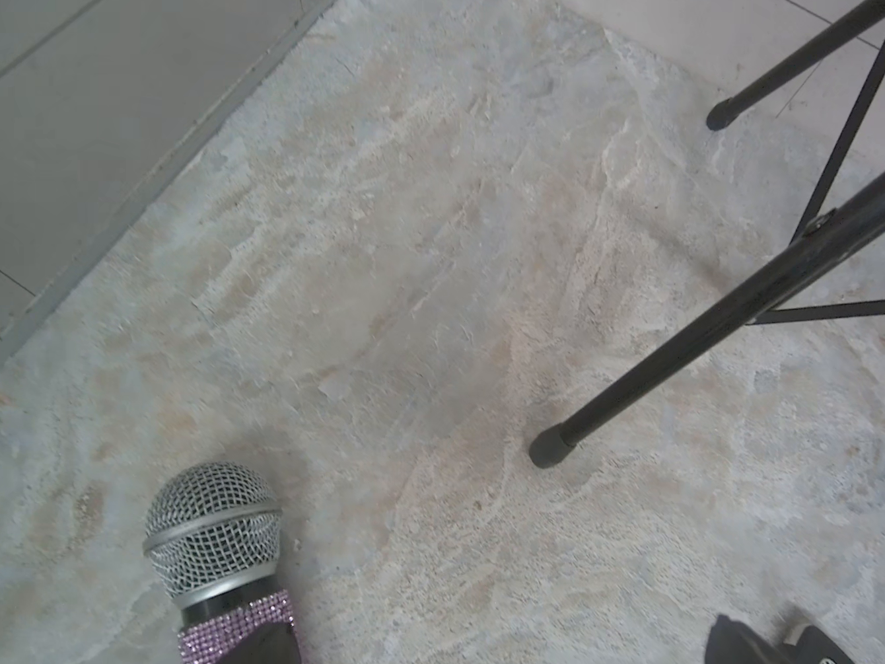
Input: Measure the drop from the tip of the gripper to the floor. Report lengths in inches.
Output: 5.4 inches
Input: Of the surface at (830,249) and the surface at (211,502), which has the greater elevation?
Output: The surface at (830,249)
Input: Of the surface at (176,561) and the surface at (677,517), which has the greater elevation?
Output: The surface at (176,561)
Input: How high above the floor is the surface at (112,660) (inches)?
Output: 0.0 inches
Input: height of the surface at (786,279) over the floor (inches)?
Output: 5.1 inches
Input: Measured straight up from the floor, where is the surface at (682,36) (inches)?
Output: 0.7 inches
